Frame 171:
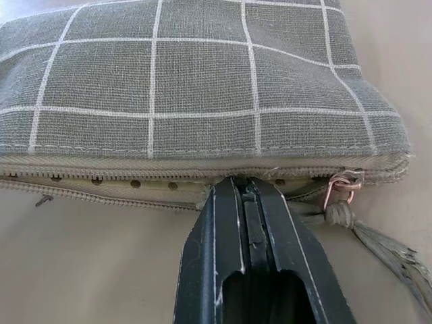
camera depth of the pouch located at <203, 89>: 96 millimeters
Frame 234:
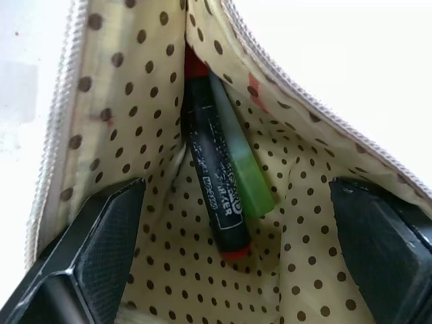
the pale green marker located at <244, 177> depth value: 139 millimeters
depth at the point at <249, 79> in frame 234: 73 millimeters
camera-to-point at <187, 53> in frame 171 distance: 102 millimeters
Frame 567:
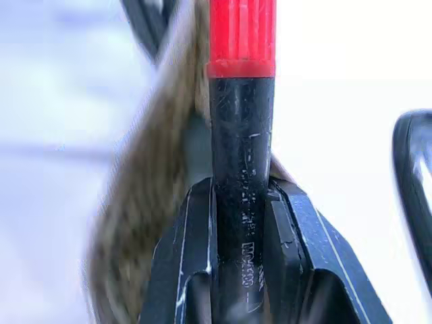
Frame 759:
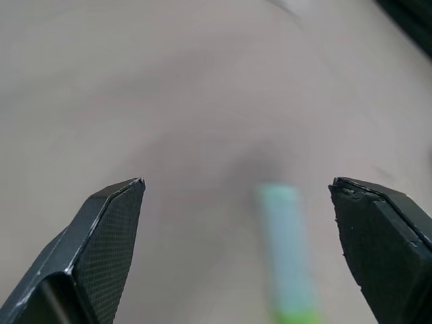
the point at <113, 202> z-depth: 72 millimeters
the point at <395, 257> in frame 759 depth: 64 millimeters
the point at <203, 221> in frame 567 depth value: 66 millimeters
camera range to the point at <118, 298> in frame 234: 75 millimeters
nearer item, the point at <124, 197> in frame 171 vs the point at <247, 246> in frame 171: the point at <247, 246> in frame 171
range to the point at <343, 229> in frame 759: 91 millimeters
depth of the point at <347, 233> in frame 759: 87 millimeters
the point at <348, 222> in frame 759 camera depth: 87 millimeters
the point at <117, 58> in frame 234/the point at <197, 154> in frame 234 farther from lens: the point at <197, 154> in frame 234
